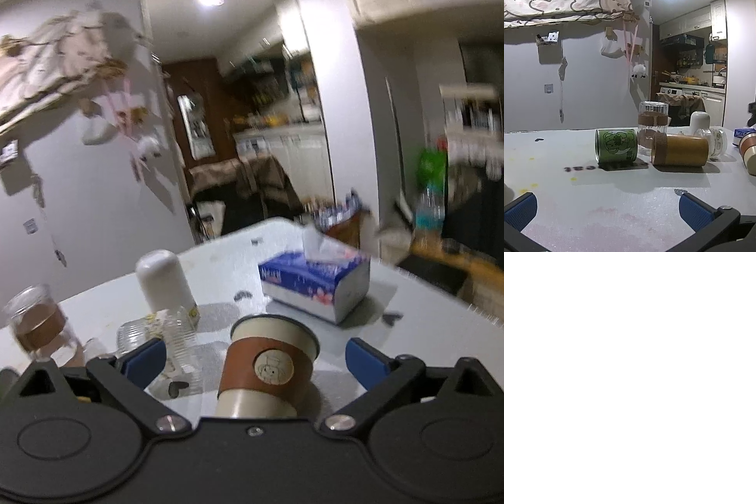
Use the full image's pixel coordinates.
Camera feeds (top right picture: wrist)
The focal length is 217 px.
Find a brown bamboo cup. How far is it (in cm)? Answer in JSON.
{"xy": [679, 151], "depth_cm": 42.5}
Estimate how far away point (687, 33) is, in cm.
255.1
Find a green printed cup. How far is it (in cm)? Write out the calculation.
Location: (616, 145)
Endpoints: (616, 129), (616, 163)
Size in pixels = 163 - 129 = 34 px
True size ≈ 7.2 cm
Distance = focal length * true size / size in pixels = 217 * 7.2 / 34 = 46.0 cm
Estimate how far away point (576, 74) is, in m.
1.249
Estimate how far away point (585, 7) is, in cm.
109.8
